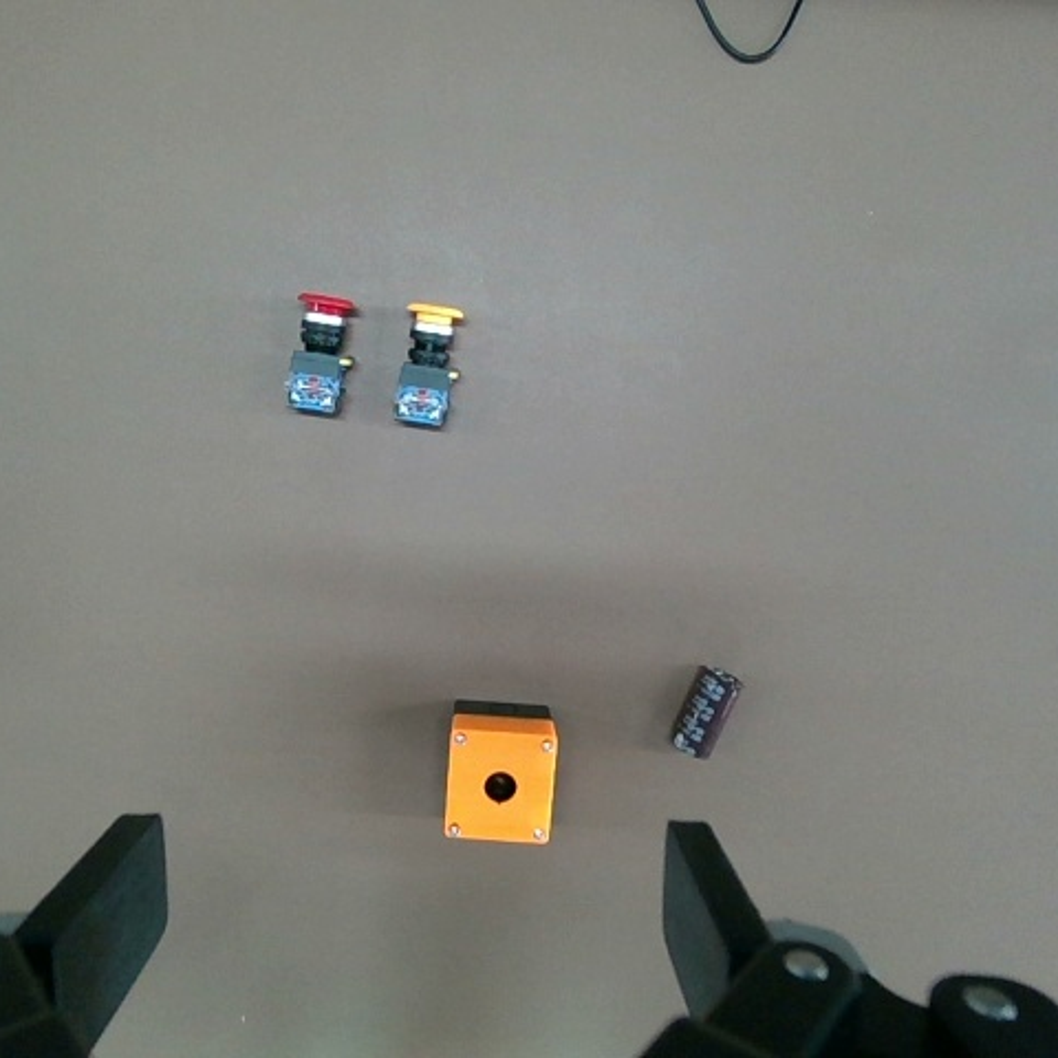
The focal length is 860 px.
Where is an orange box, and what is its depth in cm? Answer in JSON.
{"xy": [501, 743], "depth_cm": 57.5}
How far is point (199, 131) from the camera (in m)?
0.576
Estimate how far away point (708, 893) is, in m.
0.122
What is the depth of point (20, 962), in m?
0.110
